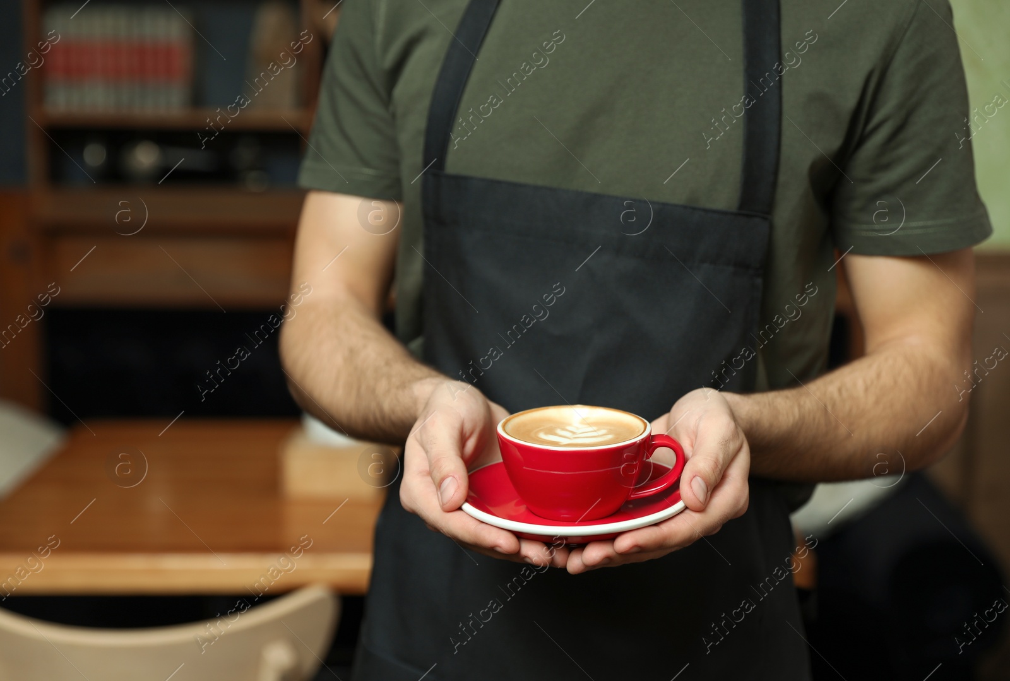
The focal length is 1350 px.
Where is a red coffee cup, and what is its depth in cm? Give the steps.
Pixel: (581, 460)
Endpoints: (502, 458), (684, 462)
Size in the image = sqrt((684 - 502)^2 + (462 - 458)^2) = 182 px
Physical size ≈ 13.1 cm
Distance from the camera = focal length * physical size / size in the image = 1350 * 13.1 / 182 = 97.2 cm
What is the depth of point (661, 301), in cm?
113.0
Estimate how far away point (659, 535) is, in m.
0.923
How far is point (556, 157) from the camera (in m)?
1.149
